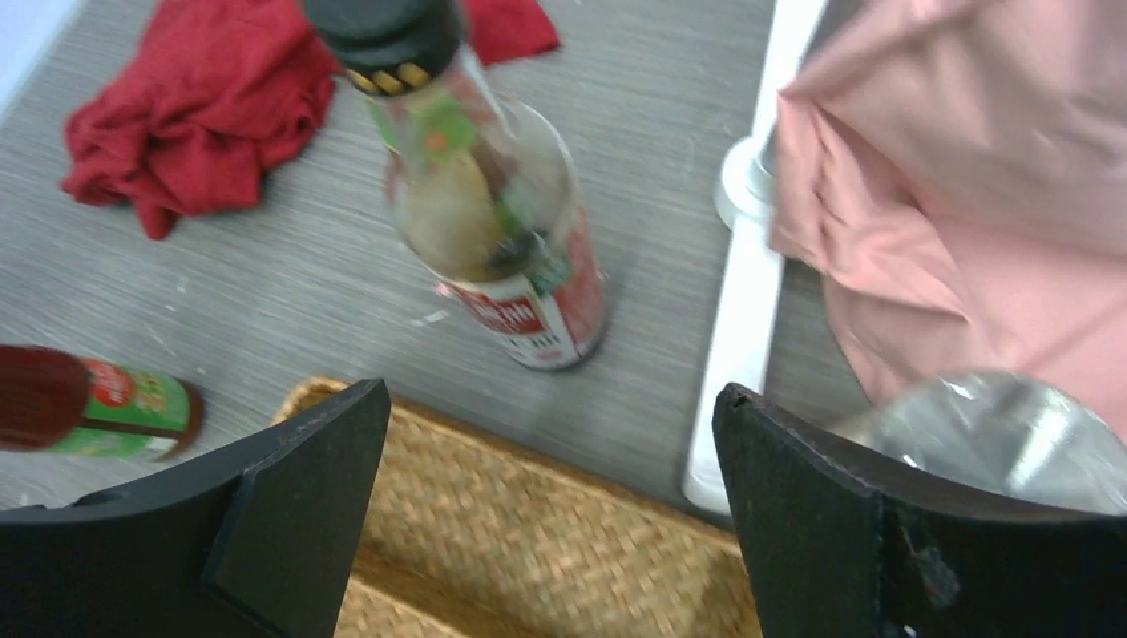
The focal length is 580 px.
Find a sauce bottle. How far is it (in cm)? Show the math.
Location: (84, 406)
Opposite edges: (96, 455), (103, 362)
Span in pixels = √((103 - 96)² + (455 - 362)²) = 93 px
Actual span ≈ 5.0 cm
Depth = focal length × actual span / span in pixels = 580 × 5.0 / 93 = 31.2 cm
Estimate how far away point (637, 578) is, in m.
0.301
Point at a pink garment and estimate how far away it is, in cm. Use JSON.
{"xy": [952, 186], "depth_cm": 21.4}
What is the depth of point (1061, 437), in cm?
15.3
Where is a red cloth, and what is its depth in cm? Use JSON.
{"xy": [209, 112], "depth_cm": 37.9}
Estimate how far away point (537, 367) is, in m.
0.343
